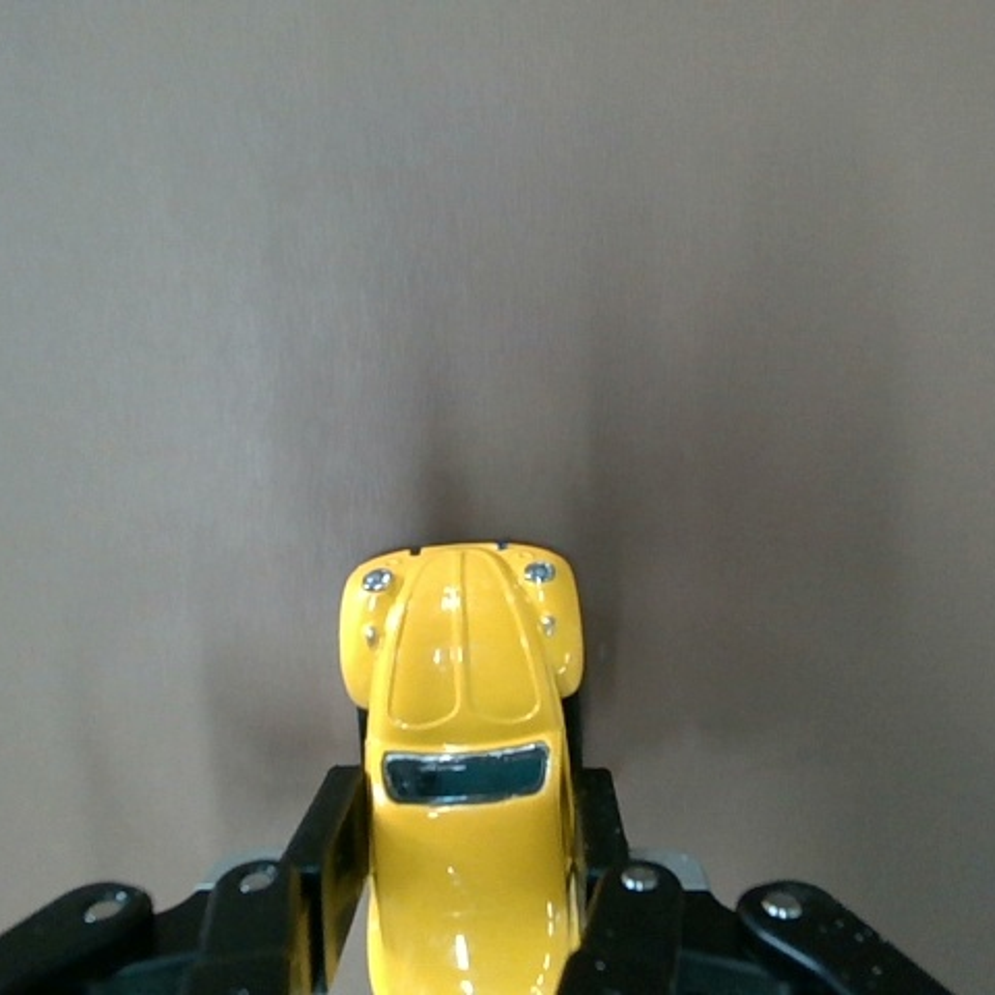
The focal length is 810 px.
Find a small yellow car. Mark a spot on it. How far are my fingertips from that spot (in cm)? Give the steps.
Where the fingertips would meet: at (468, 810), depth ≈ 16.4 cm
Small yellow car: at (459, 633), depth ≈ 14.7 cm
Forward = object depth - fingertip depth = 14.7 - 16.4 = -1.7 cm
Right of the fingertips ≈ -0.1 cm
Down from the fingertips ≈ -3.9 cm
Total distance = √(forward² + right² + down²) = √((-1.7)² + (-0.1)² + (-3.9)²) = 4.3 cm
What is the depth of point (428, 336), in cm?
16.3
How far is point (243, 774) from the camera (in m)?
0.168
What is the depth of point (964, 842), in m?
0.178
